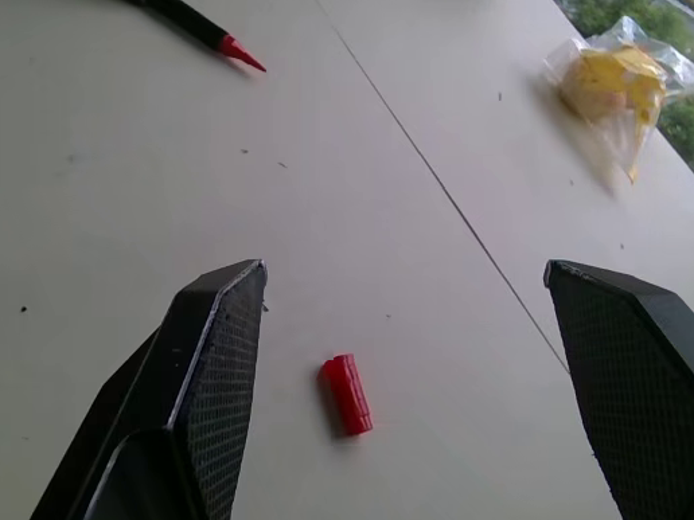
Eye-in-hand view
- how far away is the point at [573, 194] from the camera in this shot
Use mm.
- 419 millimeters
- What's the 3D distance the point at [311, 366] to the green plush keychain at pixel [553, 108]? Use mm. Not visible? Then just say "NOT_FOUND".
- NOT_FOUND
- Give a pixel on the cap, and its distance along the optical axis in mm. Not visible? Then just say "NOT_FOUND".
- [347, 395], 210 millimeters
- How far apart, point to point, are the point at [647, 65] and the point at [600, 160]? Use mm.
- 91 millimeters
